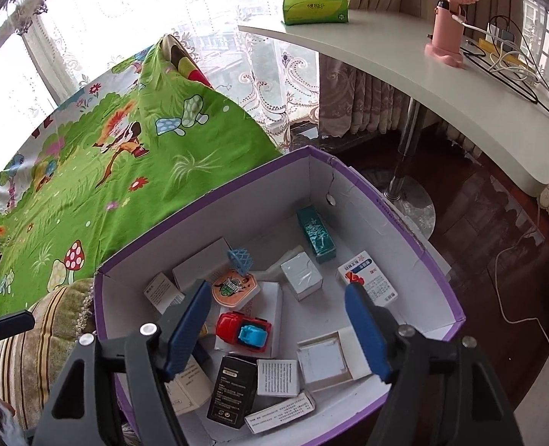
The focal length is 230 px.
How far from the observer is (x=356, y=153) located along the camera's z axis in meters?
1.046

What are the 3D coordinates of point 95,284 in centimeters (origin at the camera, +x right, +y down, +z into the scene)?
(-20.5, 7.0, 20.2)

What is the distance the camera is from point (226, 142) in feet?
0.932

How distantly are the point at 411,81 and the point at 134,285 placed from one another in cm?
40.3

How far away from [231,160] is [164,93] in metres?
0.238

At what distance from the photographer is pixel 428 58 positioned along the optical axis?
204 mm

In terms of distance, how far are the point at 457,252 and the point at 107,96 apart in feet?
4.465

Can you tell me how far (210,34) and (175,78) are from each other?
37.5 centimetres

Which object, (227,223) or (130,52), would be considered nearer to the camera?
(227,223)

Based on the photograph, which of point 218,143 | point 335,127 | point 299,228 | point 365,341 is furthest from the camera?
point 335,127

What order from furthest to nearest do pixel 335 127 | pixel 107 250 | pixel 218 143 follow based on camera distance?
pixel 335 127, pixel 218 143, pixel 107 250

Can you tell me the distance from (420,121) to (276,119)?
0.487 meters

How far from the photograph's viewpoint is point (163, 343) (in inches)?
2.65

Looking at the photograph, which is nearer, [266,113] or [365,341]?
[365,341]

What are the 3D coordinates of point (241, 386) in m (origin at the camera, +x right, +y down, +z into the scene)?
(-0.035, 0.170, 0.198)

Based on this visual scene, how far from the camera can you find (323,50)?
0.252 m

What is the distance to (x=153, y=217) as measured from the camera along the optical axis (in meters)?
0.244

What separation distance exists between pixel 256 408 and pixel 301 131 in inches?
43.33

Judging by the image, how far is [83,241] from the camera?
25.3 centimetres

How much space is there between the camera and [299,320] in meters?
0.265

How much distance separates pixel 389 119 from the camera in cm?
94.0

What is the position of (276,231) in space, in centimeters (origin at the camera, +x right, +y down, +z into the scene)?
(0.2, 1.2, 33.3)

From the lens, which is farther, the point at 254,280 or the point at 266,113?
the point at 266,113
